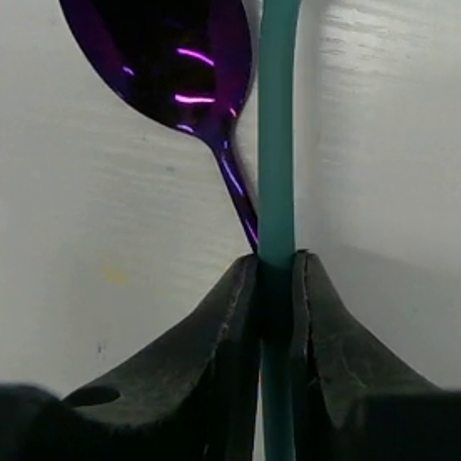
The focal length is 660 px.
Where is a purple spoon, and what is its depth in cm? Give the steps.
Pixel: (152, 5)
Endpoints: (136, 108), (247, 19)
Apparent size = sqrt((247 - 136)^2 + (108 - 19)^2) = 142 px
Actual size ≈ 3.3 cm
Depth = focal length * actual size / apparent size = 660 * 3.3 / 142 = 15.3 cm
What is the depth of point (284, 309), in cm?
14.2
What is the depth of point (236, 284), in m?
0.12
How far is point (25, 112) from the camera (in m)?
0.17
